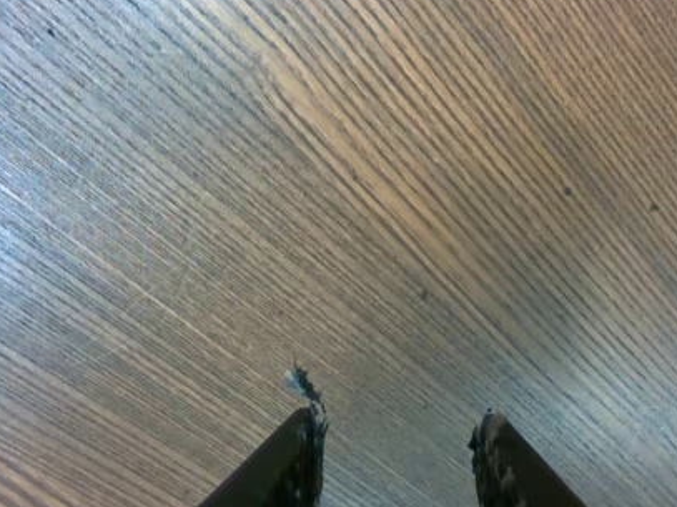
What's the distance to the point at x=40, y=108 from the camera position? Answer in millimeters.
137 millimeters.
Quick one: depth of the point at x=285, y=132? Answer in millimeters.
139 millimeters.
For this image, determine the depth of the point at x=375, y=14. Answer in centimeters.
13.1 centimeters.
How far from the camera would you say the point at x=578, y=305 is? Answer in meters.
0.153 meters.
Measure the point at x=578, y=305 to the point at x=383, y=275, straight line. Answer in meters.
0.059 meters.
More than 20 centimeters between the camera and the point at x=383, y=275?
No.
